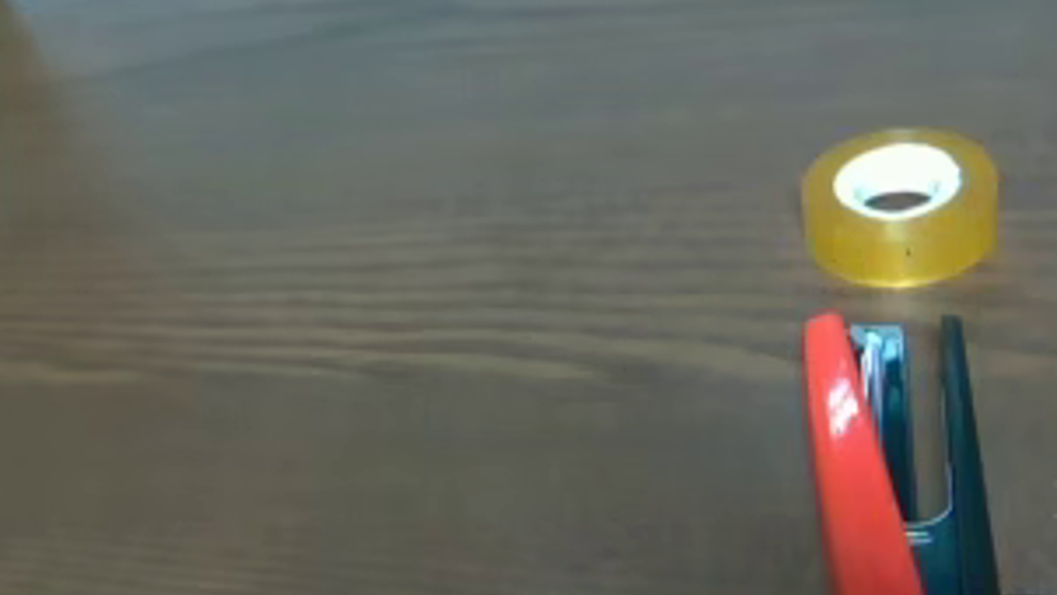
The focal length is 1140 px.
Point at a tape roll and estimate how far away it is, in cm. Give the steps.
Position in the image: (901, 187)
Endpoints: (803, 208), (995, 208)
Size in pixels = 995 − 803 = 192 px
Actual size ≈ 5.3 cm
Depth = focal length × actual size ÷ size in pixels = 1140 × 5.3 ÷ 192 = 31.5 cm
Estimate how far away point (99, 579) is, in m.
0.326
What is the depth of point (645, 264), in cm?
36.9
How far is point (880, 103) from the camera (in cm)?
40.1
